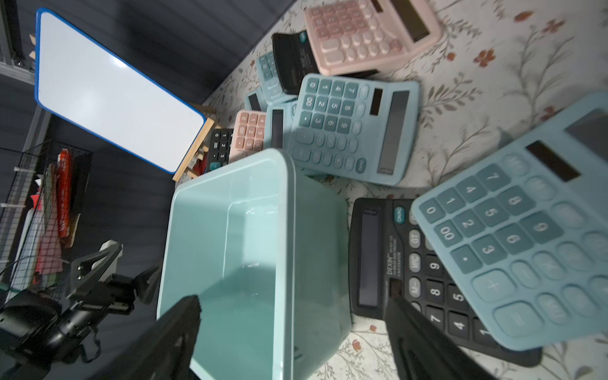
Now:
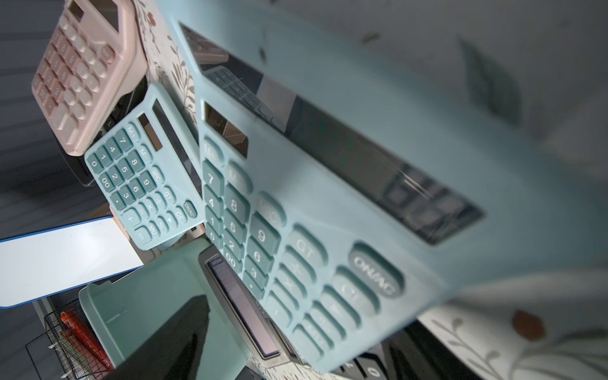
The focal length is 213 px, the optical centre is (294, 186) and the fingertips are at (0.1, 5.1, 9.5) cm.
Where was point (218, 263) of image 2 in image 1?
[369, 215]
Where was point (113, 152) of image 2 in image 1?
[336, 90]
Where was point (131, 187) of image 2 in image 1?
[326, 119]
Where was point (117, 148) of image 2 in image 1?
[341, 90]
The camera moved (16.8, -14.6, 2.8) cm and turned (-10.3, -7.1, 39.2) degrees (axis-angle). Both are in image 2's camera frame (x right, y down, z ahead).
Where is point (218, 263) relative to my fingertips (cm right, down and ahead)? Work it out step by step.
In image 1: (369, 215)
Lens distortion: small
Corrected for the turn = (369, 215) rotated by (10.3, 7.1, -39.2) degrees = (388, 113)
Parallax in x = 388 - 218 = 170 px
Pixels from centre = 388 - 294 = 94 px
Depth = (focal length · move right - pixels from centre · move ahead) / parallax = (213 · 16.8 - 94 · 2.8) / 170 = (3578.4 - 263.2) / 170 = 3315.2 / 170 = 19.5 cm
Right of the camera ≈ -7.0 cm
Down from the camera ≈ 6.6 cm
Offset = (right, down, depth) - fingertips = (-7.0, 6.6, 19.5) - (0.1, 5.1, 9.5) = (-7.1, 1.5, 10.0) cm
Is that point where the fingertips would close? no
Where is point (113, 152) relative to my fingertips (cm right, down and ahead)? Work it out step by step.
In image 1: (336, 90)
Lens distortion: small
Corrected for the turn = (336, 90) rotated by (10.3, 7.1, -39.2) degrees = (275, 25)
Parallax in x = 275 - 113 = 162 px
Pixels from centre = 275 - 294 = -19 px
Depth = (focal length · move right - pixels from centre · move ahead) / parallax = (213 · 16.8 - (-19) · 2.8) / 162 = (3578.4 - (-53.2)) / 162 = 3631.6 / 162 = 22.4 cm
Right of the camera ≈ -19.0 cm
Down from the camera ≈ -3.3 cm
Offset = (right, down, depth) - fingertips = (-19.0, -3.3, 22.4) - (0.1, 5.1, 9.5) = (-19.1, -8.4, 12.9) cm
Is that point where the fingertips would close? no
